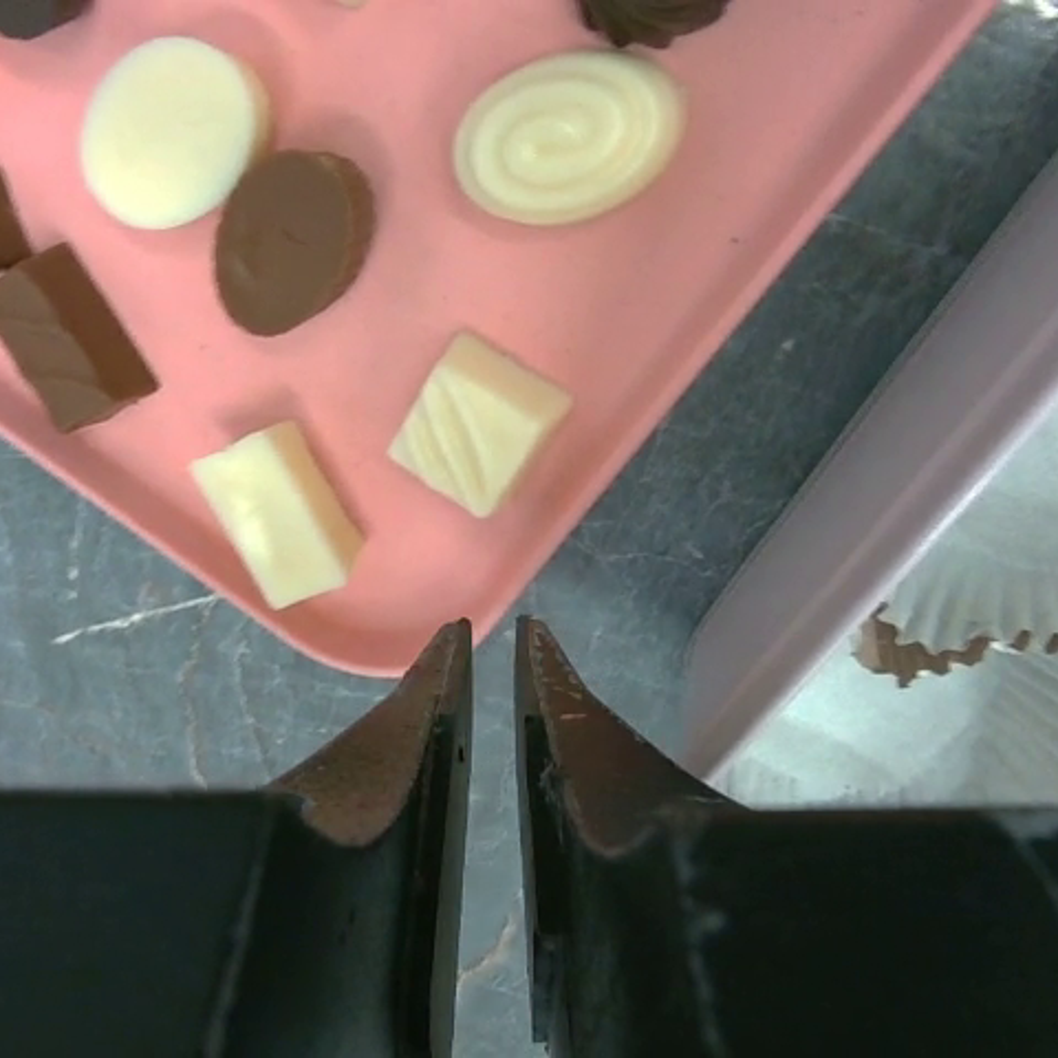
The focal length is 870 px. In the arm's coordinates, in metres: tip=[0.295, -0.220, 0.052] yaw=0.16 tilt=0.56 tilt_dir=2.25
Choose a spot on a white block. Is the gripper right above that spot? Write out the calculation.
White block: at (296, 538)
Spot straight below the gripper: (534, 572)
Error right in the picture ≈ -0.049 m
Error up in the picture ≈ 0.004 m
Picture right, in the arm's axes = (cos(yaw), sin(yaw)) = (cos(0.16), sin(0.16)) = (0.987, 0.159)
Picture up, in the arm's axes = (-sin(yaw), cos(yaw)) = (-0.159, 0.987)
Move = error right × picture right + error up × picture up = -0.049 × (0.987, 0.159) + 0.004 × (-0.159, 0.987) = (-0.049, -0.004) m
Target = tip + move = (0.295, -0.220) + (-0.049, -0.004) = (0.246, -0.224) m
Distance to move = √((-0.049)² + (-0.004)²) = 0.049 m
Lined up (within 0.02 m)? 0.049 ≥ 0.02, so no
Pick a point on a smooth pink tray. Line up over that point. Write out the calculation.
Smooth pink tray: at (618, 303)
Spot straight below the gripper: (534, 572)
Error right in the picture ≈ 0.014 m
Error up in the picture ≈ 0.053 m
Picture right, in the arm's axes = (cos(yaw), sin(yaw)) = (cos(0.16), sin(0.16)) = (0.987, 0.159)
Picture up, in the arm's axes = (-sin(yaw), cos(yaw)) = (-0.159, 0.987)
Move = error right × picture right + error up × picture up = 0.014 × (0.987, 0.159) + 0.053 × (-0.159, 0.987) = (0.005, 0.055) m
Target = tip + move = (0.295, -0.220) + (0.005, 0.055) = (0.300, -0.165) m
Distance to move = √(0.005² + 0.055²) = 0.055 m
Lined up before the move (within 0.02 m)? 0.055 ≥ 0.02, so no
